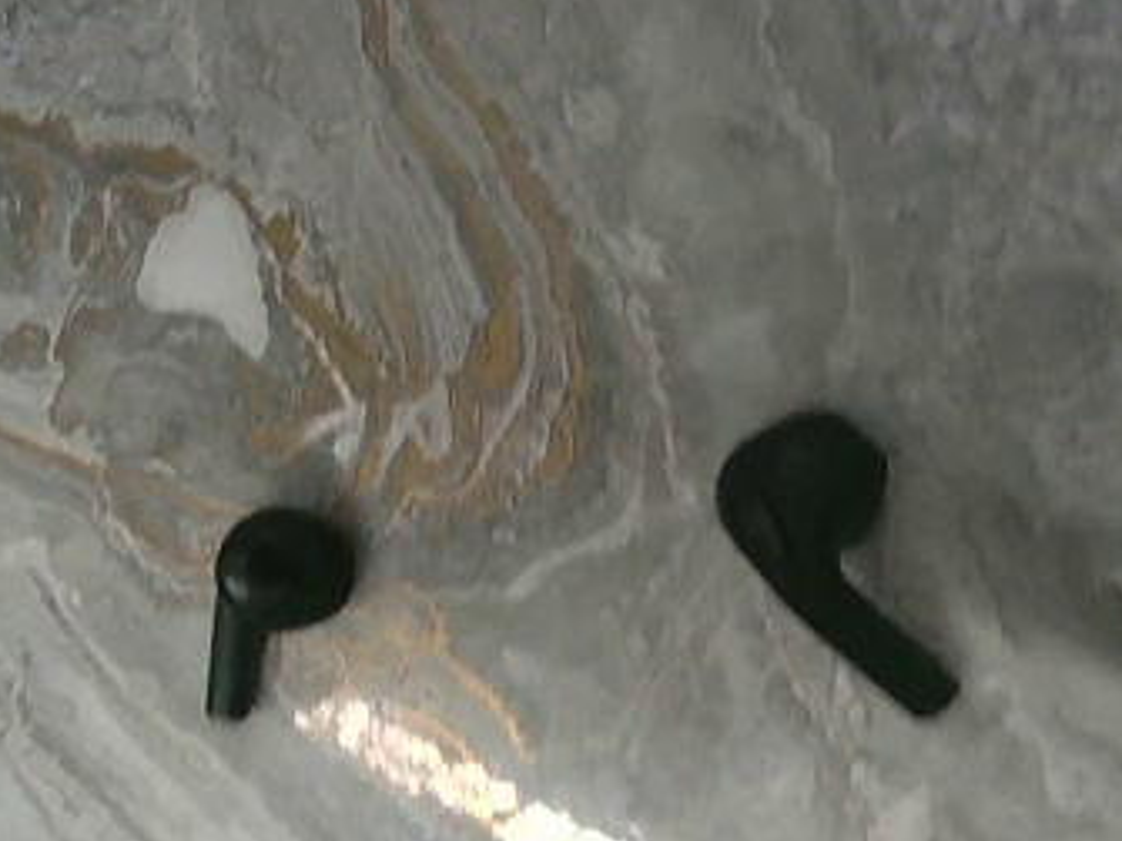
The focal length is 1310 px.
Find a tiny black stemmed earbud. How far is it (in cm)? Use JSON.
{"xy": [283, 571], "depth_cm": 15.6}
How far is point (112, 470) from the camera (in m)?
0.177
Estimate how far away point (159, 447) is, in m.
0.172
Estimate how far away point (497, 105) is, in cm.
14.0
